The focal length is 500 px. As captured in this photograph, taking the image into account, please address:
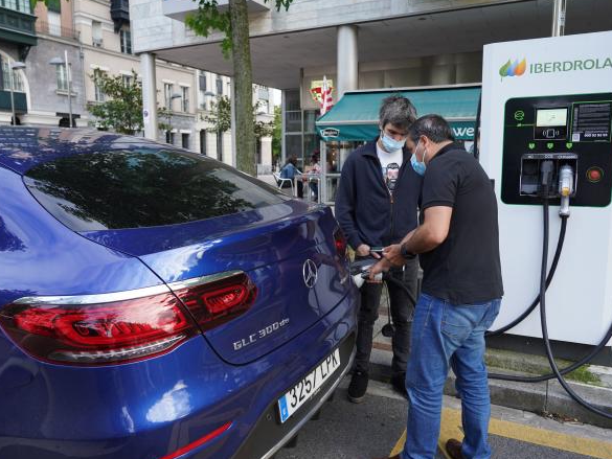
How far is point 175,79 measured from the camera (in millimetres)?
39056

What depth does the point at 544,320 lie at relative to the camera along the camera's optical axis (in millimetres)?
3116

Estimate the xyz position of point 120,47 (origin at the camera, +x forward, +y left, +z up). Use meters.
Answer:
(36.30, 13.34, 13.12)

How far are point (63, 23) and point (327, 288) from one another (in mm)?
36453

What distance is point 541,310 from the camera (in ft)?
10.1

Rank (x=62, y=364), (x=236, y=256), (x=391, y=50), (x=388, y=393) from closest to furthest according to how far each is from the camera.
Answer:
(x=62, y=364), (x=236, y=256), (x=388, y=393), (x=391, y=50)

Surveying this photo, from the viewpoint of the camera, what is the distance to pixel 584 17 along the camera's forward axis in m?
11.5

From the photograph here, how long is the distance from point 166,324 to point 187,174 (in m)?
1.08

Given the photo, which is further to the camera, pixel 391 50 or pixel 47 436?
pixel 391 50

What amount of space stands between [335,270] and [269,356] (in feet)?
2.20

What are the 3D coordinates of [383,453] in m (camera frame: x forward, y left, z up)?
(2.67, -0.41, -1.20)

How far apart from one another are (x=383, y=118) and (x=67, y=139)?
1823 millimetres

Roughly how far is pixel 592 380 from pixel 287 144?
59.6 ft

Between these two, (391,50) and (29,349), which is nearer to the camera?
(29,349)

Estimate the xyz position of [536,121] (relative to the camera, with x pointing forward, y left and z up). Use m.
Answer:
(3.15, -1.46, 0.68)

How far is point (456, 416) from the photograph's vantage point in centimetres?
304

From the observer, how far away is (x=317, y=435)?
2855 mm

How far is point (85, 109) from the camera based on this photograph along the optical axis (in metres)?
32.2

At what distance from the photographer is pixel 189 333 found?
1.63m

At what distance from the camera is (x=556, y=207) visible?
3.18 metres

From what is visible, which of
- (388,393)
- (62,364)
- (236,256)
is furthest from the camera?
(388,393)

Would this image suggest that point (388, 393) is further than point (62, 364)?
Yes

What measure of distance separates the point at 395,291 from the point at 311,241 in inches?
45.8
